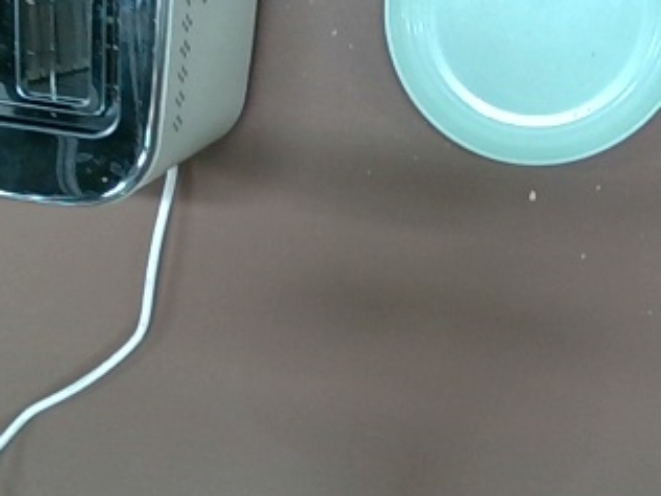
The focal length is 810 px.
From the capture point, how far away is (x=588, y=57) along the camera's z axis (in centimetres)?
51.9

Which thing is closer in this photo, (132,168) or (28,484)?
(132,168)

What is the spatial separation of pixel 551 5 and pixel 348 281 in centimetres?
24.5

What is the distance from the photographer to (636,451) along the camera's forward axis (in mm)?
615

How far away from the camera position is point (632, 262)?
1.856 ft

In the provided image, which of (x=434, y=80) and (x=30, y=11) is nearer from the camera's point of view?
(x=30, y=11)

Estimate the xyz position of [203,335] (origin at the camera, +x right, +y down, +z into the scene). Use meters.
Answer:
(-0.097, 0.068, 0.648)

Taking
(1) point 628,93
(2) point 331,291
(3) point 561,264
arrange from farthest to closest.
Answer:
1. (2) point 331,291
2. (3) point 561,264
3. (1) point 628,93

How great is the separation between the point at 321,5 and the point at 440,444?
34.7 centimetres

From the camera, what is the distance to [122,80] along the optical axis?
400 millimetres

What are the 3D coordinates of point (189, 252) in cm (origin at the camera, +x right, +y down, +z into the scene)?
(-10.5, 0.3, 62.6)

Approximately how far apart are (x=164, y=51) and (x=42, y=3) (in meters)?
0.064

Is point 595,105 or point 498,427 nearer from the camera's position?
point 595,105

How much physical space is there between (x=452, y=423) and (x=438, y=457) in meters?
0.033

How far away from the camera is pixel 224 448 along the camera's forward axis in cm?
68.0

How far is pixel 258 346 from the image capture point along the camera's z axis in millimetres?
643

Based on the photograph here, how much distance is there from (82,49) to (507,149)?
0.275 m

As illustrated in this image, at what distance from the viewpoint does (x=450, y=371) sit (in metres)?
0.620

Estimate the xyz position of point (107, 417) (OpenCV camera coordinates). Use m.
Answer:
(-0.182, 0.139, 0.690)

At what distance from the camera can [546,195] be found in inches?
22.11

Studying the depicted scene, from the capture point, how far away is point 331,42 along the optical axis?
55.4 centimetres

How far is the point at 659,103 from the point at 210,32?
11.17 inches

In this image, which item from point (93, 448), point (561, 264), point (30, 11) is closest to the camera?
point (30, 11)
